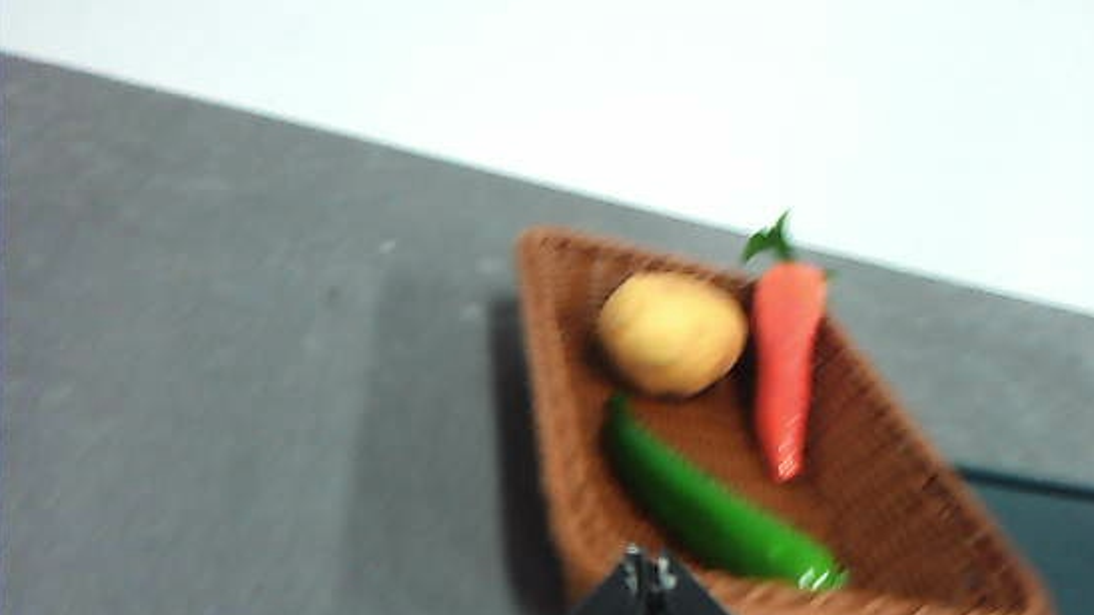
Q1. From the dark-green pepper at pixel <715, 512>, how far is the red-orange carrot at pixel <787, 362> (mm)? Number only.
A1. 143

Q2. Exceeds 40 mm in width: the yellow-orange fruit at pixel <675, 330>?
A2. Yes.

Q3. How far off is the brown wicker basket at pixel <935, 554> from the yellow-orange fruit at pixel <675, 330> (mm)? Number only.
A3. 162

